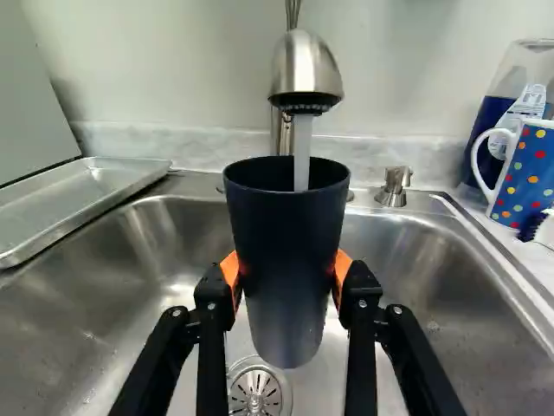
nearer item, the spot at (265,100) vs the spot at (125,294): the spot at (125,294)
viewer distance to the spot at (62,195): 38 centimeters
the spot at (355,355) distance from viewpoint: 10 centimeters
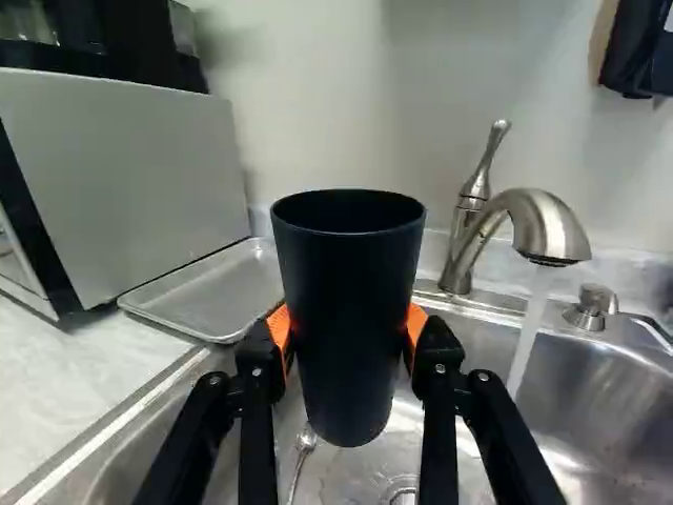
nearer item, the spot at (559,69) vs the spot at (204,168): the spot at (559,69)
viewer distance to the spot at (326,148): 54 centimeters
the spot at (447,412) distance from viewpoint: 10 centimeters
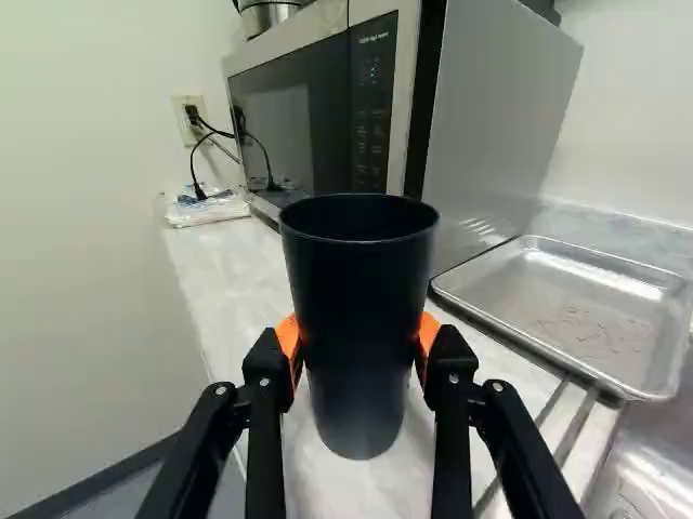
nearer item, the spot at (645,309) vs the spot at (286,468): the spot at (286,468)
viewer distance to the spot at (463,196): 31 centimeters
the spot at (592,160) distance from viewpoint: 44 centimeters
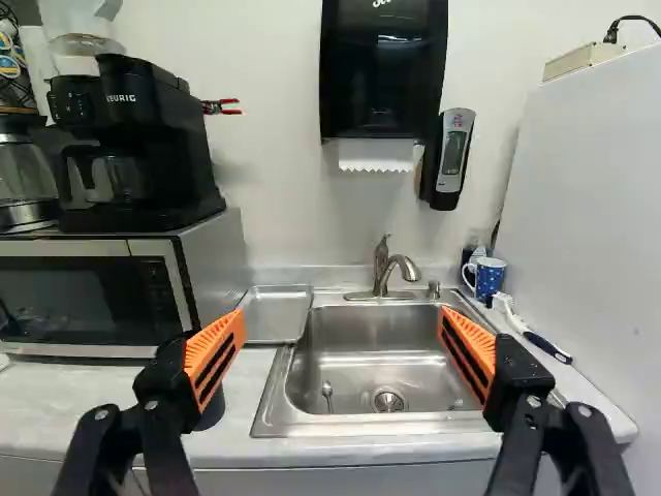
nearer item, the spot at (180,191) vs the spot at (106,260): the spot at (106,260)
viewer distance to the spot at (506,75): 75 centimeters
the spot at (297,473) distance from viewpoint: 44 centimeters
